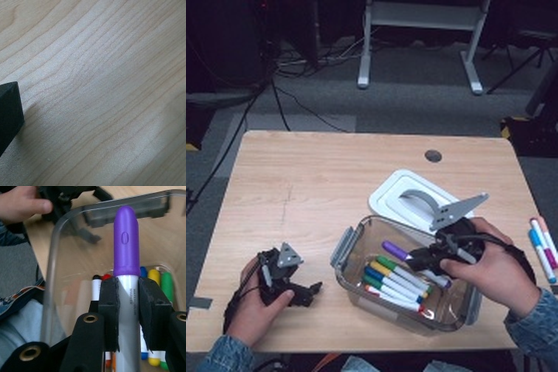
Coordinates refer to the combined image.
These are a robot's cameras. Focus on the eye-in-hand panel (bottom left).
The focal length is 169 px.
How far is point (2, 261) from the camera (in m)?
1.129
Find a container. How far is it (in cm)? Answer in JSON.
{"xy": [50, 263], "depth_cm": 16.8}
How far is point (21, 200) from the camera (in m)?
0.277
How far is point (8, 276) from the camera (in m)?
1.075
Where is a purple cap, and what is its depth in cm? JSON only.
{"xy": [126, 244], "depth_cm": 10.9}
